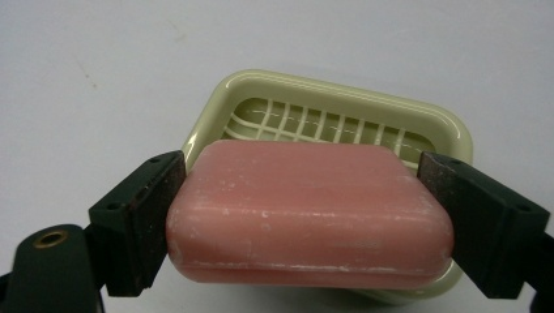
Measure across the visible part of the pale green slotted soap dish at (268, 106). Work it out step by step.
Real size ≈ 12.0 cm
Edges: (198, 120), (460, 121)
Size in the image = sqrt((460 - 198)^2 + (121 - 120)^2) = 262 px
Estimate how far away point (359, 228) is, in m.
0.07
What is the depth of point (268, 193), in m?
0.08
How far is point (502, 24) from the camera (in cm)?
19.3
